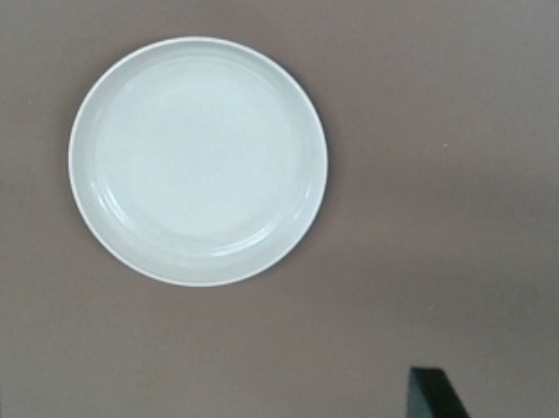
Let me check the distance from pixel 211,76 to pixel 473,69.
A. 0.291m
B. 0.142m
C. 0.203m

C.

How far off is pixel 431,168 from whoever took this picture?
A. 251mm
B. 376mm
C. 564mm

C.

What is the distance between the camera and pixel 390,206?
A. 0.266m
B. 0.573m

B.

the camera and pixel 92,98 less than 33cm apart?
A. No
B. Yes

A.

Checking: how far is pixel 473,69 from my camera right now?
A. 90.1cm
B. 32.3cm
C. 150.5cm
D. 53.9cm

D.

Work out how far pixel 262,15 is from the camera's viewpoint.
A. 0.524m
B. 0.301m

A.

